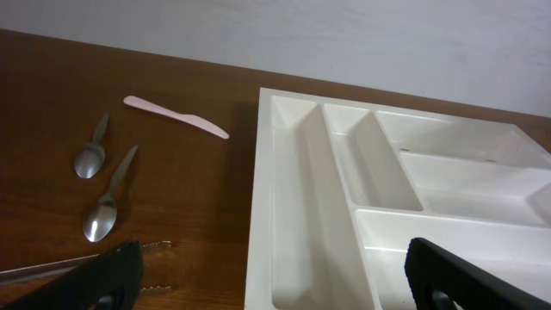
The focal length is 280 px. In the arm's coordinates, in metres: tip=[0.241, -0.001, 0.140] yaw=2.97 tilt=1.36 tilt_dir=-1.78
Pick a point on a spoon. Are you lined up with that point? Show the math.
Spoon: pixel (98, 223)
Going straight down, the gripper lands: below the image
Offset right in the image: about -0.138 m
Offset up in the image: about 0.103 m
Image right, in the arm's axes = (cos(yaw), sin(yaw)) = (cos(2.97), sin(2.97)) = (-0.985, 0.171)
Image up, in the arm's axes = (-sin(yaw), cos(yaw)) = (-0.171, -0.985)
Move = offset right * image right + offset up * image up = -0.138 * (-0.985, 0.171) + 0.103 * (-0.171, -0.985) = (0.118, -0.125) m
Goal = tip + move = (0.241, -0.001) + (0.118, -0.125) = (0.359, -0.126) m
Length of the move = sqrt(0.118^2 + (-0.125)^2) = 0.172 m
Lined up (within 0.02 m)? 0.172 >= 0.02, so no
